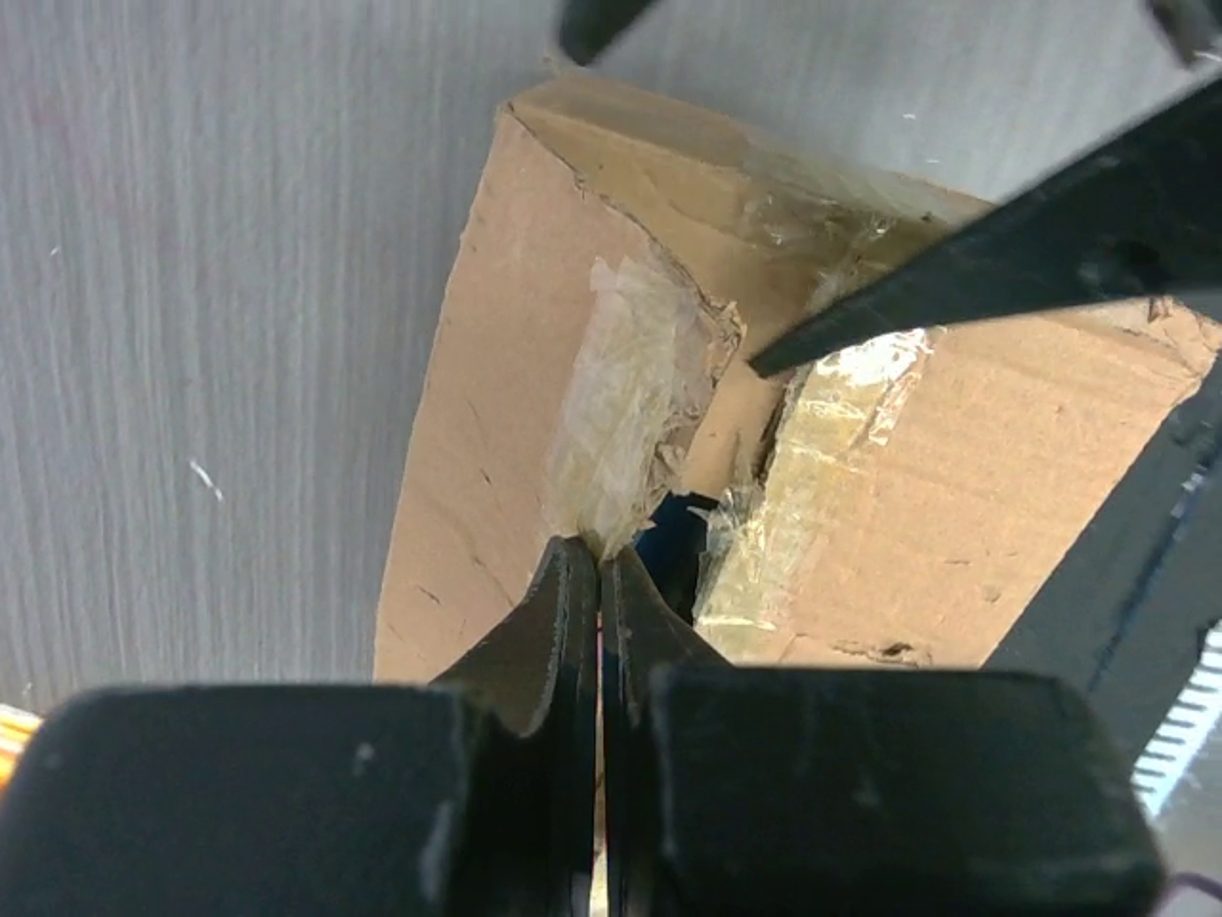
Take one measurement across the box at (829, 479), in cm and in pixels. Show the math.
Actual size ≈ 16.2 cm
Edge pixels: (433, 361), (1064, 549)
Size in the image = √((1064 - 433)² + (549 - 361)²) = 658 px
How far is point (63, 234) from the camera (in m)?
0.31
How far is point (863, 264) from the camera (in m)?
0.16
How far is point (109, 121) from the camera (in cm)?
28.9
